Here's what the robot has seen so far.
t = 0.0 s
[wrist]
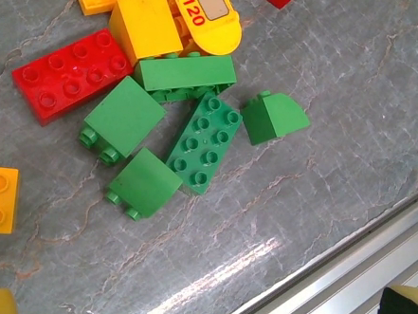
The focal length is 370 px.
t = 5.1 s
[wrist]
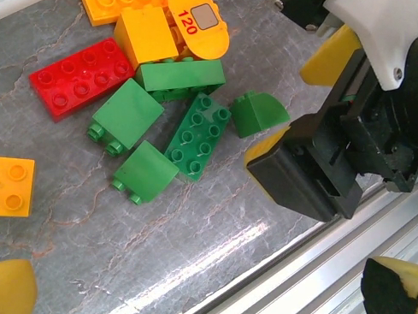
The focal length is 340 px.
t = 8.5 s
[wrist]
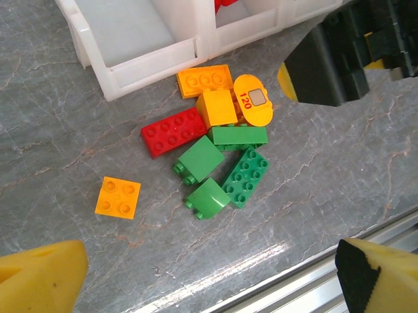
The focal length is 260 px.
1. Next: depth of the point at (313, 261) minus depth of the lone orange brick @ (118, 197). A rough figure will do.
3 inches
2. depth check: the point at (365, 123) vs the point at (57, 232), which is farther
the point at (365, 123)
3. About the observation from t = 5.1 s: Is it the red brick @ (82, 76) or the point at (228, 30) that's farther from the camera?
the point at (228, 30)
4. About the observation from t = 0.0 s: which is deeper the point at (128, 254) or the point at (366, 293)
the point at (366, 293)
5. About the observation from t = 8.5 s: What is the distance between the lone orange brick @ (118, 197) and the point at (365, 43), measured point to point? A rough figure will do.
9 inches
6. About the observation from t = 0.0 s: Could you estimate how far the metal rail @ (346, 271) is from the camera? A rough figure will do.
12 inches
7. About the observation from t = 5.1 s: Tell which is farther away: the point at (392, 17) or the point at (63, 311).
the point at (63, 311)
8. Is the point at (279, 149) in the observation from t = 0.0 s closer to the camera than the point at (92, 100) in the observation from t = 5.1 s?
no
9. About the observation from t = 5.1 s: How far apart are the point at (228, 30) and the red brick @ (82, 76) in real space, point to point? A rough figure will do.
6 inches
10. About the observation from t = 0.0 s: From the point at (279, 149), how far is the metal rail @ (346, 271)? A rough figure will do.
4 inches
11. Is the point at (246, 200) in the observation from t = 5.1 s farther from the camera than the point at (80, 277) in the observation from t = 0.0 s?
yes
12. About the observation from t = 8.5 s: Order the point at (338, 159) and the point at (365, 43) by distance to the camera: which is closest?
the point at (365, 43)
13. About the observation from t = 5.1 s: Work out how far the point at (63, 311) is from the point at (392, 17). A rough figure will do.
10 inches
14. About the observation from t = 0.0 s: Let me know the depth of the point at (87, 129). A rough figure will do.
8 inches
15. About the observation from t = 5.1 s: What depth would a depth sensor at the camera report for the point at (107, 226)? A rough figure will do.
9 inches
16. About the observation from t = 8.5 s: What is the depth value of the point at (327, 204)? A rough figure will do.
13 inches
